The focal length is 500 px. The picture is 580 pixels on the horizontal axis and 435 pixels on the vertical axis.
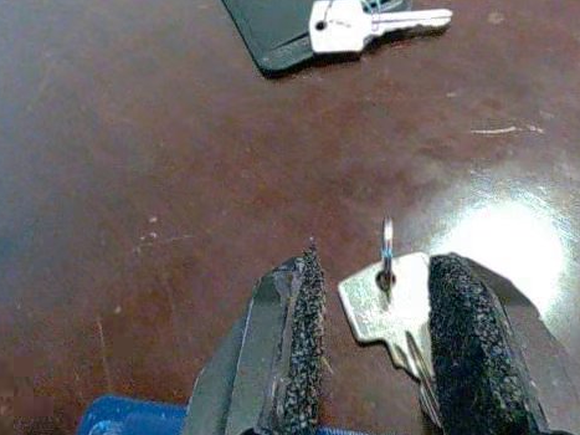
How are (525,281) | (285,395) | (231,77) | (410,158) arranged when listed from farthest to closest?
(231,77) > (410,158) > (525,281) > (285,395)

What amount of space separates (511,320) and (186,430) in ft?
0.169

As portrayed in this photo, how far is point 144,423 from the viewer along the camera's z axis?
0.117m

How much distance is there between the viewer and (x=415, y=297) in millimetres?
124

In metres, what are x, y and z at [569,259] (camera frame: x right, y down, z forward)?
(0.071, 0.011, 0.123)

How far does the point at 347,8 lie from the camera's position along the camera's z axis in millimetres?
184

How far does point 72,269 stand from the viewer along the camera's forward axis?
0.157 m

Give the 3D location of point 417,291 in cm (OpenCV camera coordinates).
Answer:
(3.2, 1.9, 12.5)

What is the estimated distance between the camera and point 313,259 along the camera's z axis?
0.100m

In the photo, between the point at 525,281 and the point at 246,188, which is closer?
the point at 525,281

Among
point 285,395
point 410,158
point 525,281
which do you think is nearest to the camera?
point 285,395

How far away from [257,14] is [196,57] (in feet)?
0.098

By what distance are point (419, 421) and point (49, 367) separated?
9.7cm

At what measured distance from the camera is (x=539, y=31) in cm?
16.7

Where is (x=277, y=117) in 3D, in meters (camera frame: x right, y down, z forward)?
(-0.004, -0.034, 0.172)

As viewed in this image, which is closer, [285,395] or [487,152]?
[285,395]

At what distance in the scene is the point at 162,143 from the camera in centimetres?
17.9

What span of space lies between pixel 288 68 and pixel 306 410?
5.24 inches

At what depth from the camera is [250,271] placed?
5.54 inches

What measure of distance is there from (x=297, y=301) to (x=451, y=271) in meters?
0.030

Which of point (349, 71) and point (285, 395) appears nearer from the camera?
point (285, 395)

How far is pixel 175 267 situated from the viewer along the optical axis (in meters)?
0.147

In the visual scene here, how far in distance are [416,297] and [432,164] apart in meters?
0.044
